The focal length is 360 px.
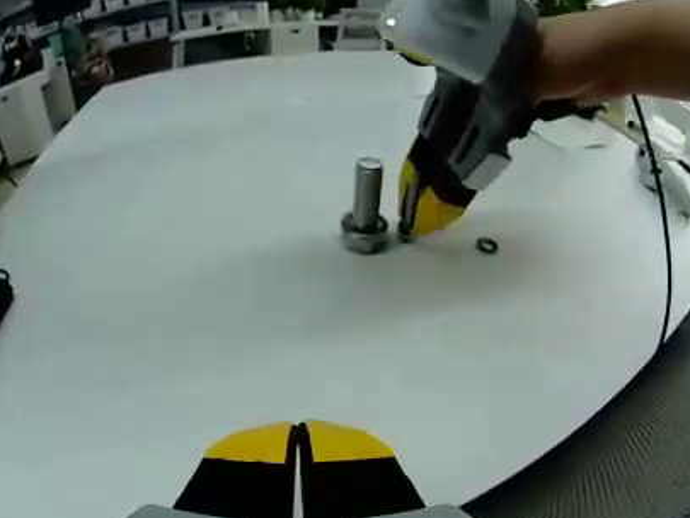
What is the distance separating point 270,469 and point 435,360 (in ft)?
0.48

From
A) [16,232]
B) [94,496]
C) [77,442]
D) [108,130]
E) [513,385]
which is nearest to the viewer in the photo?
[94,496]

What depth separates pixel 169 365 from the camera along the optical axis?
19.0 centimetres

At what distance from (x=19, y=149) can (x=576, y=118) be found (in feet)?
13.04

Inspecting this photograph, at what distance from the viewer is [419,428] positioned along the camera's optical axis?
17.3cm

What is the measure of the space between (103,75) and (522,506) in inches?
176.26

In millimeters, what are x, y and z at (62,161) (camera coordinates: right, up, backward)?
(-432, 159, -420)

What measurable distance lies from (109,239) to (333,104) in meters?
0.42

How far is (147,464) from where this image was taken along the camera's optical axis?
0.466 ft

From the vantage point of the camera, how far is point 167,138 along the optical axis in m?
0.45

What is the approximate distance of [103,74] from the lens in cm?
295.6

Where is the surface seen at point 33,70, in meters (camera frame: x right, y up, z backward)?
(-3.496, 2.277, -2.574)

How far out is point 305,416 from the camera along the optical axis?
0.17 meters

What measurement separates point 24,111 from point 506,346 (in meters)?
3.72

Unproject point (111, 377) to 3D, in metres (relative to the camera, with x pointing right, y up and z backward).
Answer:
(-0.139, -0.073, -0.177)

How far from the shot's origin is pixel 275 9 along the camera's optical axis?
276.5cm

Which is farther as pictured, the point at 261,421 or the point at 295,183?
the point at 295,183

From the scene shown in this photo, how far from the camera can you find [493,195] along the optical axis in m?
0.36

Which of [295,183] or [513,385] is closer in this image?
[513,385]

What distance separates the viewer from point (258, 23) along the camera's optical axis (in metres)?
2.68

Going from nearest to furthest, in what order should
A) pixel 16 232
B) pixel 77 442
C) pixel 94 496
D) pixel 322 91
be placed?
pixel 94 496
pixel 77 442
pixel 16 232
pixel 322 91

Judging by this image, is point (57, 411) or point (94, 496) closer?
point (94, 496)

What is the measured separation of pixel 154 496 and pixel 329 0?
13.252 ft
